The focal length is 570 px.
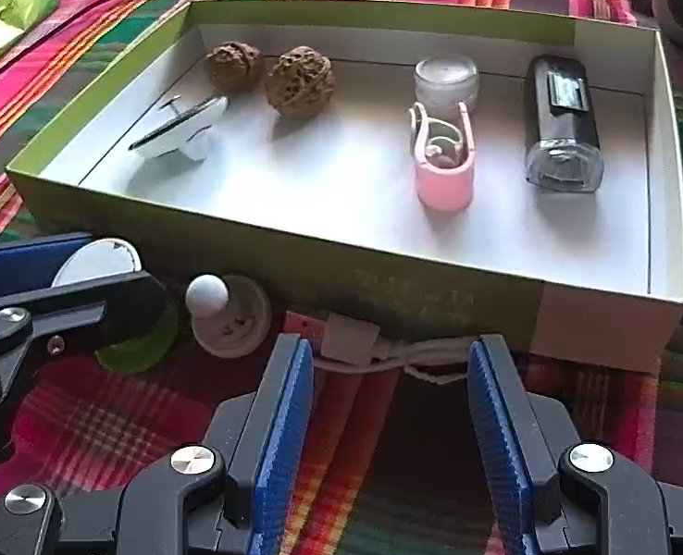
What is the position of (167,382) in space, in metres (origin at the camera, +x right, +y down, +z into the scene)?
(-0.055, 0.034, 0.174)

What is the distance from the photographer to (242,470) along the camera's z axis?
82 millimetres

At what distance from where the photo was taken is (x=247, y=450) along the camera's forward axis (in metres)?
0.086

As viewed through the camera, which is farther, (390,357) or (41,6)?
(41,6)

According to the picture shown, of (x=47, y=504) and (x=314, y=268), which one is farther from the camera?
(x=314, y=268)

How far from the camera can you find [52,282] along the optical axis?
0.169 m

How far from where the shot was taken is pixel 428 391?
16.0cm

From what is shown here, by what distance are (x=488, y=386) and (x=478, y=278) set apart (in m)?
0.043

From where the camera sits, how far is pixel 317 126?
0.790 feet

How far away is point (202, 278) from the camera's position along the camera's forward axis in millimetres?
156

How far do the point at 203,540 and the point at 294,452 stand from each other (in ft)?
0.094

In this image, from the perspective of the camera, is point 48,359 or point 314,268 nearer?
point 48,359

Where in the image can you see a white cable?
[390, 351]

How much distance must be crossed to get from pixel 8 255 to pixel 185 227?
0.191 feet

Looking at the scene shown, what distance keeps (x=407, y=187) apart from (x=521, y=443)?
0.140 metres

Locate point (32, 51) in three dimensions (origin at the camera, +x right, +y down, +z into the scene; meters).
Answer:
(-0.239, -0.163, 0.363)

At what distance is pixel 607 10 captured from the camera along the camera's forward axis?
0.902 ft

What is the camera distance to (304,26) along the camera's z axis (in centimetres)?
26.1
